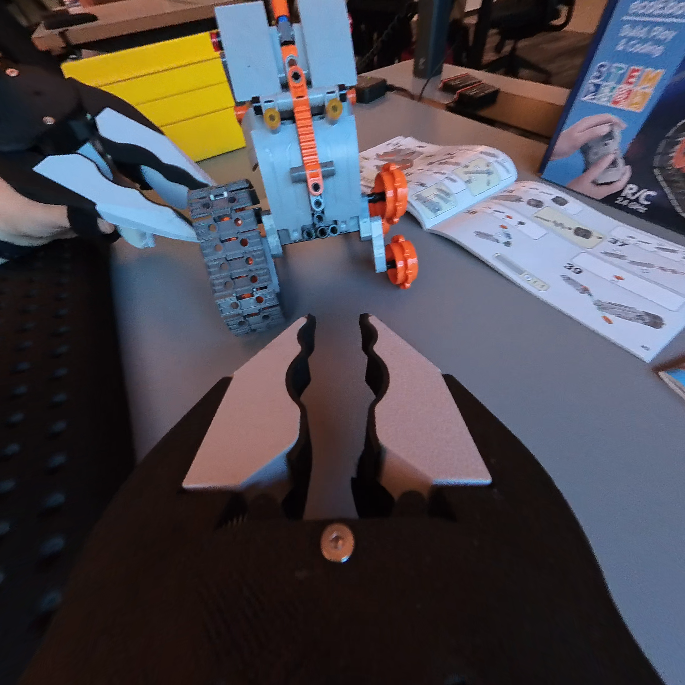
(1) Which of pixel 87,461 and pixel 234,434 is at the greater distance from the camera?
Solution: pixel 87,461
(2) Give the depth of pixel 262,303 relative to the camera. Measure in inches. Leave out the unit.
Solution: 7.4
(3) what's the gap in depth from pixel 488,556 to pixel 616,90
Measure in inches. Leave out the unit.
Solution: 7.0
